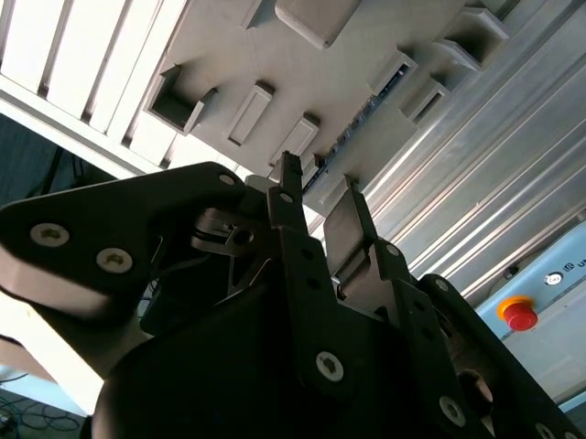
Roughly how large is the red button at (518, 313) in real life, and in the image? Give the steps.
Real span ≈ 2.9 cm
Edge pixels: (512, 304), (529, 329)
Apparent span = √((529 − 512)² + (329 − 304)²) = 30 px
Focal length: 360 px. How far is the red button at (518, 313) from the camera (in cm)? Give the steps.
Distance = focal length × real span / apparent span = 360 × 2.9 / 30 = 34.8 cm
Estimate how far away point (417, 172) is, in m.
0.34
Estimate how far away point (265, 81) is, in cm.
29.9
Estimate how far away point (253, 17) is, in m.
0.25
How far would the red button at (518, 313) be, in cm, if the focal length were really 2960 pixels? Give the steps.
Distance = focal length × real span / apparent span = 2960 × 2.9 / 30 = 286.1 cm
